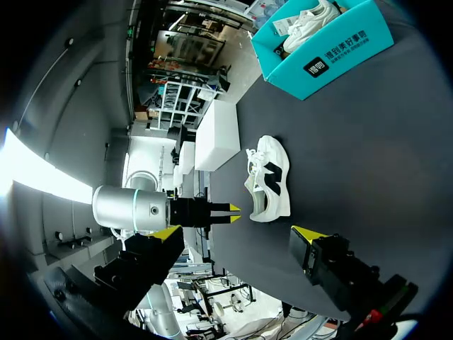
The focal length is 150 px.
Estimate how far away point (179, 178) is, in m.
2.576
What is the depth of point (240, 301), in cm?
197.8
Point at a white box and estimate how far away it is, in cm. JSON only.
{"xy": [217, 144], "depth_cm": 67.6}
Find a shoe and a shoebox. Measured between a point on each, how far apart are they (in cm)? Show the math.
Shoe: pixel (265, 183), depth ≈ 42.3 cm
Shoebox: pixel (307, 66), depth ≈ 26.7 cm
Gap in the image plane ≈ 30.8 cm
Depth gap = 42.3 − 26.7 = 15.6 cm
Distance = √(gap in the image plane² + depth gap²) = √(30.8² + 15.6²) = 34.5 cm
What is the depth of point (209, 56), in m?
3.920
